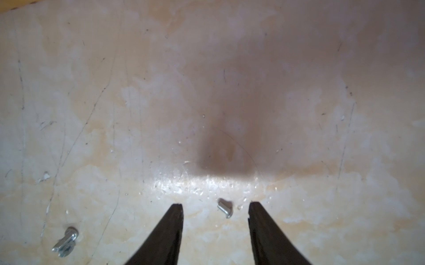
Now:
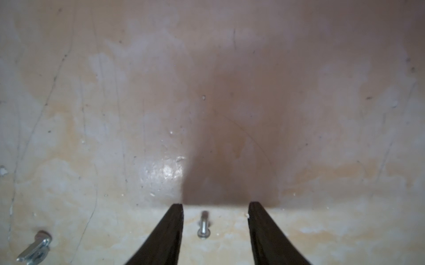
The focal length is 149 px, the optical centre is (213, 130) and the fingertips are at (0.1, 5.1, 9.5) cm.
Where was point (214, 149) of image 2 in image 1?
[212, 154]
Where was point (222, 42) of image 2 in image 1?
[216, 78]
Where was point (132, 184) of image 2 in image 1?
[148, 184]
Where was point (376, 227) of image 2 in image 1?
[344, 216]
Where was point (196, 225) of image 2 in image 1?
[198, 218]
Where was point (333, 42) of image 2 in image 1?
[293, 76]
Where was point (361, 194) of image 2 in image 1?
[328, 187]
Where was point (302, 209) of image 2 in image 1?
[283, 201]
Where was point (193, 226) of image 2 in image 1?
[196, 219]
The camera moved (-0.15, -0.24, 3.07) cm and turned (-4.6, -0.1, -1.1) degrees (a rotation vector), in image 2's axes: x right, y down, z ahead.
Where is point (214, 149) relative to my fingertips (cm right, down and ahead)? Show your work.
Match in image 1: (212, 154)
Lens distortion: small
Without the rotation = (212, 154) rotated by (4.6, 0.1, 1.1) degrees = (212, 142)
Shift in y = 142 - 149 = -7 px, too small to triangulate
Depth by eye ~ 9.5 cm
Right of the camera = (x - centre x) * depth / focal length = (214 - 213) * 9.5 / 149 = 0.1 cm
Down from the camera = (y - centre y) * depth / focal length = (149 - 130) * 9.5 / 149 = 1.2 cm
Offset = (right, down, depth) - fingertips = (0.1, 1.2, 9.5) - (0.1, 5.1, 9.5) = (0.0, -3.9, 0.0) cm
Between the fingers? no
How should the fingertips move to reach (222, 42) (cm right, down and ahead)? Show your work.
Match in image 1: (216, 78)
Lens distortion: small
Without the rotation = (216, 78) rotated by (4.6, 0.1, 1.1) degrees = (218, 64)
Shift in y = 64 - 42 = 22 px
Pixels from centre = 64 - 130 = -66 px
Depth = (focal length * move down - pixels from centre * move ahead) / shift = (149 * (-0.24) - (-66) * 3.07) / 22 = (-35.76 - (-202.62)) / 22 = 166.86 / 22 = 7.6 cm
Right of the camera ~ 0.4 cm
Down from the camera ~ -4.2 cm
Offset = (right, down, depth) - fingertips = (0.4, -4.2, 7.6) - (0.1, 5.1, 9.5) = (0.3, -9.3, -1.9) cm
Between the fingers? no
